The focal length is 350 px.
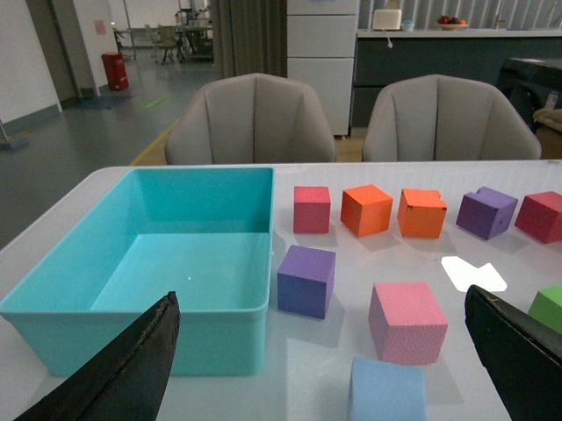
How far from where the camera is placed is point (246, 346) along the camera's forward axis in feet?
1.060

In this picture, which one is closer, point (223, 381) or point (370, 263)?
point (223, 381)

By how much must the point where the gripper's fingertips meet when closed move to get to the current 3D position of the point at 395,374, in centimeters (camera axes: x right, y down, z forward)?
(8.5, 10.9, 18.2)

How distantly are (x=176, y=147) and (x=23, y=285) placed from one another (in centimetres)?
67.5

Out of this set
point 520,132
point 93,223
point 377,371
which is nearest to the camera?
point 377,371

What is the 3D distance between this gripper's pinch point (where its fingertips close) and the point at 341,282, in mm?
390

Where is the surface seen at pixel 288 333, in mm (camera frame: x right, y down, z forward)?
(9, 136, 402)

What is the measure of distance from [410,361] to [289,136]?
0.752 metres

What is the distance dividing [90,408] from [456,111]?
3.764 feet

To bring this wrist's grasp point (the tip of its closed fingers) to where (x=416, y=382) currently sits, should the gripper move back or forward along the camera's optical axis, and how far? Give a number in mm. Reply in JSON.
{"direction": "forward", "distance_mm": 175}

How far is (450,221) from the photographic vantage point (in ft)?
2.007

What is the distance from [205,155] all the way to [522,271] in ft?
2.631

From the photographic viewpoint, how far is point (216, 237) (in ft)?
1.884

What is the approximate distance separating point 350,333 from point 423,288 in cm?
9.7

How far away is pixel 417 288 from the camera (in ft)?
1.213

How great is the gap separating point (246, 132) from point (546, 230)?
76.3cm

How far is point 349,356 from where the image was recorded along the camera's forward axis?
0.374 m

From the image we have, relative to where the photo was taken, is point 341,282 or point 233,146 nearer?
point 341,282

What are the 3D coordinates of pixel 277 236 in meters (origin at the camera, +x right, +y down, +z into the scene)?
(-0.006, 0.035, 0.579)

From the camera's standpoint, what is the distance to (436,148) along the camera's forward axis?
1048 millimetres

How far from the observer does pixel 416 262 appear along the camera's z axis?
1.689 feet

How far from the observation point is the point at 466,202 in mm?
567

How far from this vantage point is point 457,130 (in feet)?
3.338

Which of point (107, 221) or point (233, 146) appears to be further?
point (233, 146)

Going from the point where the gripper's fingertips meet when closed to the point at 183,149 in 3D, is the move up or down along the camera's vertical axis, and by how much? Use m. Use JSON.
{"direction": "up", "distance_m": 0.202}

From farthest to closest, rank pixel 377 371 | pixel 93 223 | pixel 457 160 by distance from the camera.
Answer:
pixel 457 160 → pixel 93 223 → pixel 377 371

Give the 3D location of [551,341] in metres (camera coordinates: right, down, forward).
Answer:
(0.058, 0.027, 0.075)
